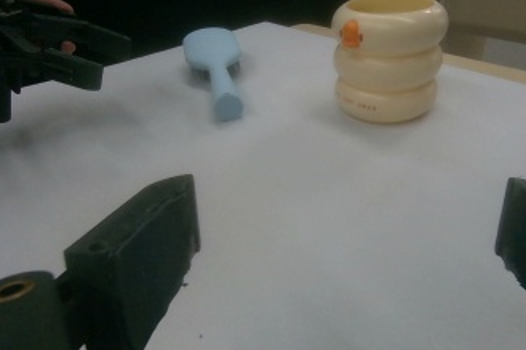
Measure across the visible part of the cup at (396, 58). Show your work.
Physical size ≈ 9.7 cm
Edges: (334, 58), (442, 58)
Apparent size = 442 - 334 = 108 px
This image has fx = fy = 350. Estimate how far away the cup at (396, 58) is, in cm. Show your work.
Distance = focal length × physical size / apparent size = 350 × 9.7 / 108 = 31.4 cm
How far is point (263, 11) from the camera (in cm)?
79.4
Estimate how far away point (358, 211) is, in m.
0.244
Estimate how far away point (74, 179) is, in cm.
28.9
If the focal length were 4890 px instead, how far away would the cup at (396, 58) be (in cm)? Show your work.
Distance = focal length × physical size / apparent size = 4890 × 9.7 / 108 = 439.2 cm
